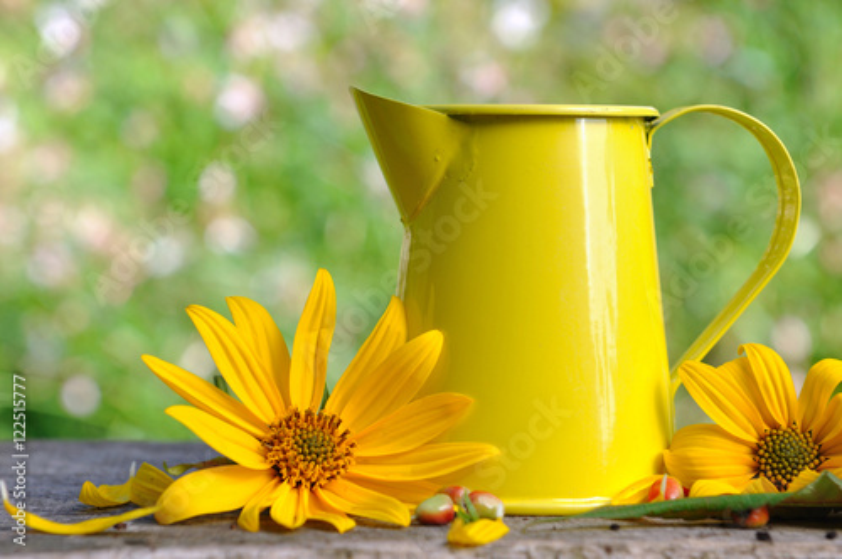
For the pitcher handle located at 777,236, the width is 0.042 metres.
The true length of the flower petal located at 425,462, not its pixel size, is 0.034 metres.
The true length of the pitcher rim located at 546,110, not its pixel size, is 0.056 metres.
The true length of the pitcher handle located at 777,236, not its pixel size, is 0.071 metres.
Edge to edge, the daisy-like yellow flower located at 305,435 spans 0.076 metres.
